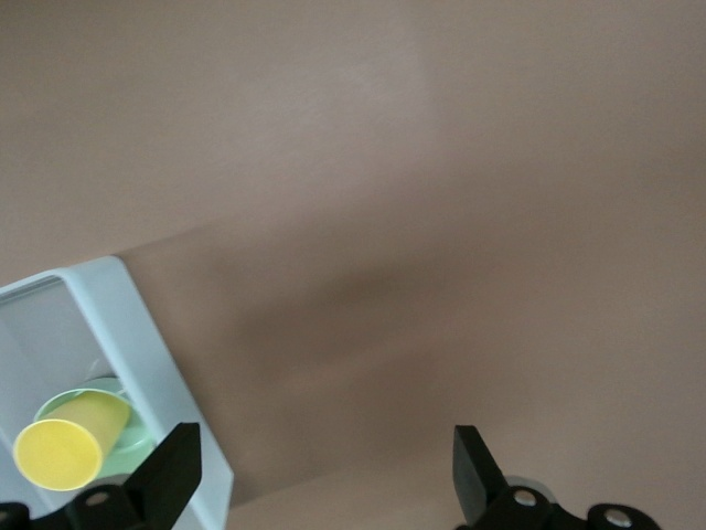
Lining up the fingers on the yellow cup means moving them 26.4 centimetres to the left and 12.6 centimetres down.
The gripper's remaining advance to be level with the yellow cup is 22.0 centimetres.
